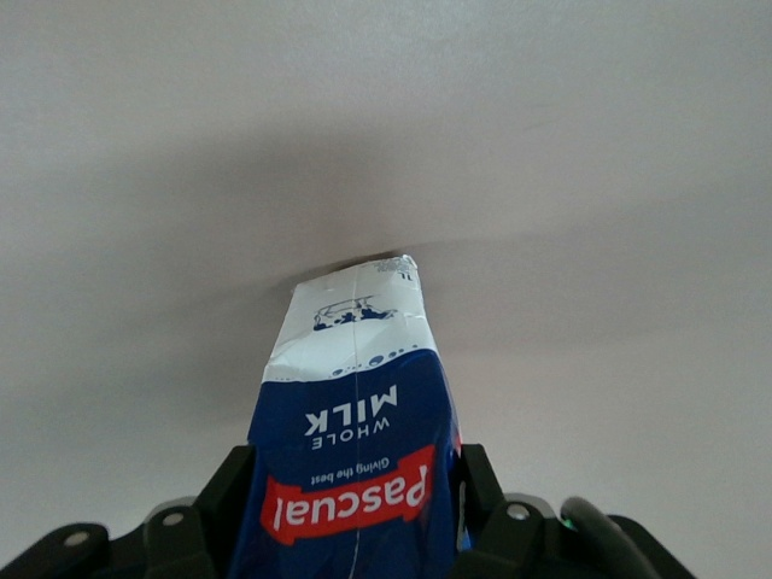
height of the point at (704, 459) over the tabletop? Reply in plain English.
The point at (704, 459) is 0.0 cm above the tabletop.

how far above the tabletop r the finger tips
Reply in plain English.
The tool tip's height over the tabletop is 15.2 cm.

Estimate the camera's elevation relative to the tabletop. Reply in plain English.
The camera is 27.6 cm above the tabletop.

